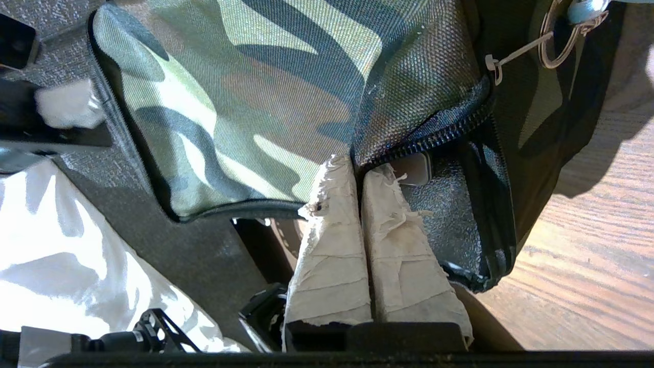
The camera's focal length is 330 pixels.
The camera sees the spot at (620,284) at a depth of 30.8 centimetres.
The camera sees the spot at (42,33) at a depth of 50.2 centimetres.
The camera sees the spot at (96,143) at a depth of 29.8 centimetres.
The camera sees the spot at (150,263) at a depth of 74.7 centimetres.
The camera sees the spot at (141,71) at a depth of 21.9 centimetres.
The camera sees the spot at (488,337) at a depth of 51.1 centimetres.
